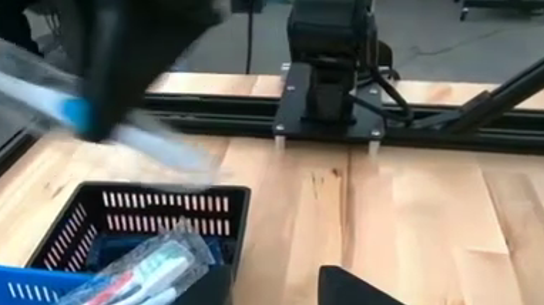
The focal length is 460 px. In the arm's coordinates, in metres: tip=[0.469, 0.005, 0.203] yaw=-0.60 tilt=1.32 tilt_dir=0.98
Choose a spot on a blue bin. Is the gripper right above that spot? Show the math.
Blue bin: at (6, 295)
Where the gripper would land: below the image
Offset right in the image ~ -0.184 m
Offset up in the image ~ 0.160 m
Image right, in the arm's axes = (cos(yaw), sin(yaw)) = (cos(-0.60), sin(-0.60)) = (0.825, -0.565)
Image up, in the arm's axes = (-sin(yaw), cos(yaw)) = (0.565, 0.825)
Move = offset right * image right + offset up * image up = -0.184 * (0.825, -0.565) + 0.160 * (0.565, 0.825) = (-0.061, 0.236) m
Goal = tip + move = (0.469, 0.005) + (-0.061, 0.236) = (0.408, 0.241) m
Distance to move = sqrt((-0.061)**2 + 0.236**2) = 0.244 m
Lined up (within 0.02 m)? 0.244 >= 0.02, so no
